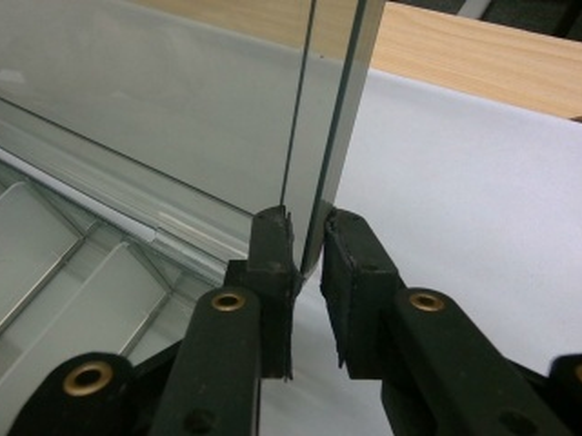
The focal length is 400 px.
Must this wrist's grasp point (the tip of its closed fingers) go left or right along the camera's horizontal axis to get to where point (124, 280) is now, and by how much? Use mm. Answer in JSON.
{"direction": "left", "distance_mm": 50}

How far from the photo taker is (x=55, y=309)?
148 millimetres

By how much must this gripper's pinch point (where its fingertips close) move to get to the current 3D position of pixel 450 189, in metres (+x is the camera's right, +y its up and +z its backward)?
(0.062, 0.018, -0.054)

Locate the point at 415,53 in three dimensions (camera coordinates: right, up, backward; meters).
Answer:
(0.078, 0.104, -0.252)

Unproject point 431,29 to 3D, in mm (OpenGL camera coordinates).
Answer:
(92, 124, -263)

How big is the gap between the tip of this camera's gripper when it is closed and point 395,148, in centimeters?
9.0

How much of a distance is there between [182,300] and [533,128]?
16.9 cm

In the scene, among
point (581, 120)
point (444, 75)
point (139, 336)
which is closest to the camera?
point (139, 336)

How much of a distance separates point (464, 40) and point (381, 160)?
0.14 meters

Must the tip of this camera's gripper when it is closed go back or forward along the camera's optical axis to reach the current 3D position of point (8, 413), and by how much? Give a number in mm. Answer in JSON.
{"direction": "back", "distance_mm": 26}

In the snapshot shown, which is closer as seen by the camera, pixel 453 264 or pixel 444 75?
pixel 453 264

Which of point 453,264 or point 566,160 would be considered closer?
point 453,264

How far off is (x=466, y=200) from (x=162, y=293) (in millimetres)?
125

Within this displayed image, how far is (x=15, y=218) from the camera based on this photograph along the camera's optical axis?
13.1 cm

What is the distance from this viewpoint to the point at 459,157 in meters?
0.18

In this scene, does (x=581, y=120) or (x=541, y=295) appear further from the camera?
(x=581, y=120)

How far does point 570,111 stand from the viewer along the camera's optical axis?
219 mm

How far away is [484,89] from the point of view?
0.759ft

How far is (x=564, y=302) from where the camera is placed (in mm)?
140

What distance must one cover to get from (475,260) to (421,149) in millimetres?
56

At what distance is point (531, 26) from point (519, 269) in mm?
1453

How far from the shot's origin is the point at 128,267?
0.11m

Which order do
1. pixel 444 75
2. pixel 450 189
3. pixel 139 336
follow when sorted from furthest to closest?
pixel 444 75, pixel 450 189, pixel 139 336

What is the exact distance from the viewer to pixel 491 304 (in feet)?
0.46

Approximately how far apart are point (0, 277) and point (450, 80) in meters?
0.24

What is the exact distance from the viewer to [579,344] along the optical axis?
0.436 feet

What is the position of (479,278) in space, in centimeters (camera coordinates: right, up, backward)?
(6.8, -2.2, -14.6)
